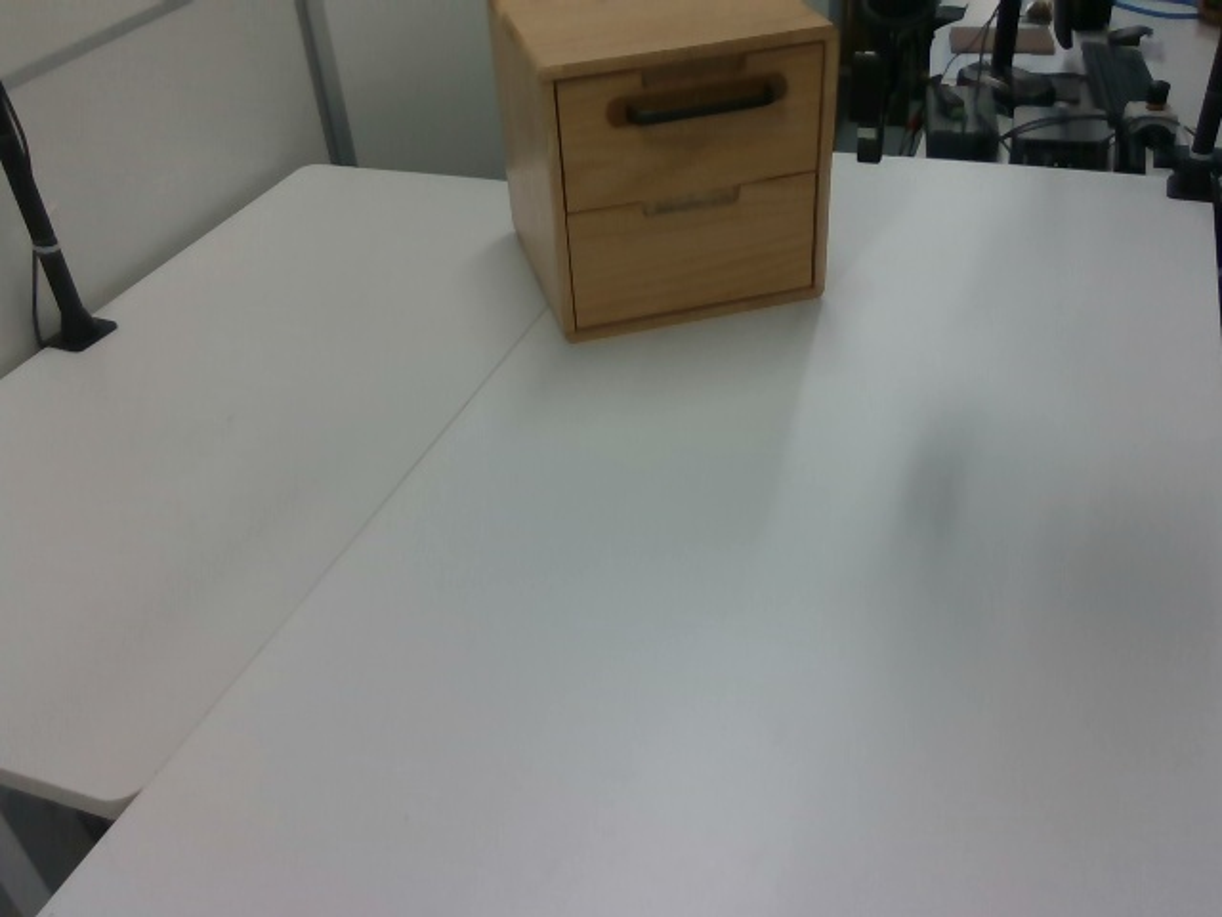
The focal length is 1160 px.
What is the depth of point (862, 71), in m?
0.997
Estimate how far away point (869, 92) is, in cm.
100.2
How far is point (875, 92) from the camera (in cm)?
100.0
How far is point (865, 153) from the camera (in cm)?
105.2
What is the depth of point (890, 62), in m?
1.013
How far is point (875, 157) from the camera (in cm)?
105.1
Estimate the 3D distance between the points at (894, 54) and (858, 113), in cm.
6.1
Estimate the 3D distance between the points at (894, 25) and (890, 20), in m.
0.006
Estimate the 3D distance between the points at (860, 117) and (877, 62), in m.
0.049
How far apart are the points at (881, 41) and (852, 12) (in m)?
0.038
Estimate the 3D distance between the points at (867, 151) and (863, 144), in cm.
0.9
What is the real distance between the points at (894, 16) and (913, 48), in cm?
6.0
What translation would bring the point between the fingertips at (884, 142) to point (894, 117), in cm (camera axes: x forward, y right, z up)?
2.7, 1.5, 3.1
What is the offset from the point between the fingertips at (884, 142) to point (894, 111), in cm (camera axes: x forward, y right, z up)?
2.4, 1.5, 3.6
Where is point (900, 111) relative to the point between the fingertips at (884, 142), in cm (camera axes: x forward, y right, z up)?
2.1, 2.0, 3.5
